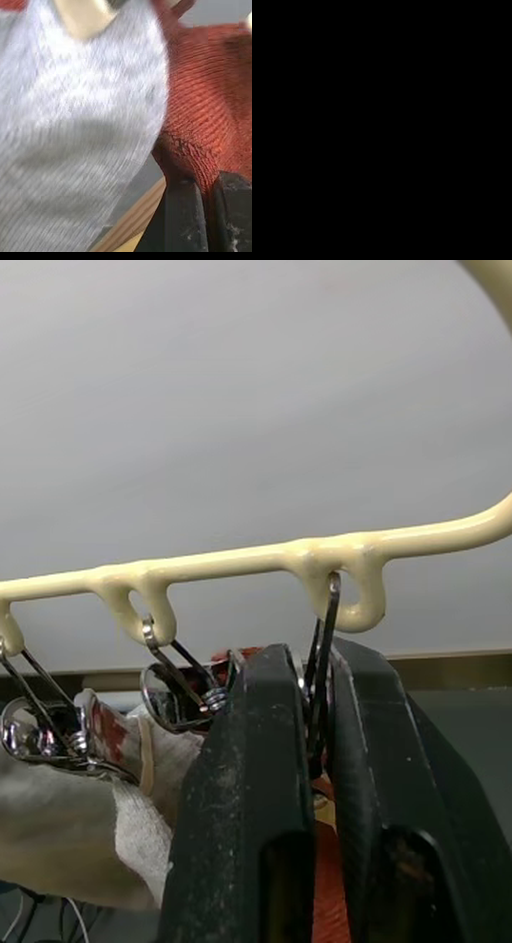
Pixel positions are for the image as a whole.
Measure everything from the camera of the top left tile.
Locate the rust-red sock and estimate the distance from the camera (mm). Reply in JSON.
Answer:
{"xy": [220, 81], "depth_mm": 106}

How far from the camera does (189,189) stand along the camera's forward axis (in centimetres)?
8.1

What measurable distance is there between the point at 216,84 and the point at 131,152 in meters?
0.034

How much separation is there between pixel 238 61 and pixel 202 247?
66 millimetres

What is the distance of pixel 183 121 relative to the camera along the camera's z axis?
0.091 meters

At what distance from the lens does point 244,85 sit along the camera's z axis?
0.377ft

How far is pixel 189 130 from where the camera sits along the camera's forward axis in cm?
9.1

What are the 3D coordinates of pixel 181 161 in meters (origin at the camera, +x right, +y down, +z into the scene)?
(0.013, 0.008, 0.087)

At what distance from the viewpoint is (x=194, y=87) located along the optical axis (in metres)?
0.099

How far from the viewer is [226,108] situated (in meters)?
0.106

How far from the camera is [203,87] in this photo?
101mm

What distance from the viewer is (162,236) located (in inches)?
2.82

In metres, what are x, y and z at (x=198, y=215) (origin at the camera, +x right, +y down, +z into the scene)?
(0.015, 0.018, 0.074)
